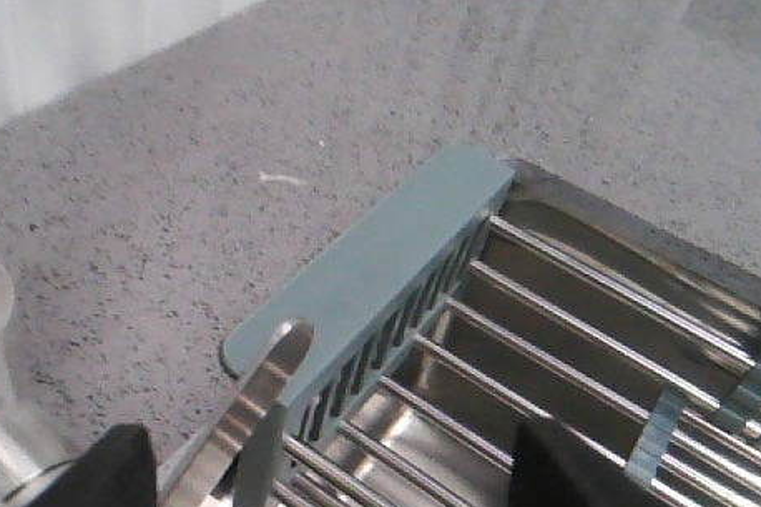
- the tap lever near <248, 418> forward offset from the gripper tips along the tool axis: 6.9 cm
- required lateral move for the tap lever near <248, 418>: Left
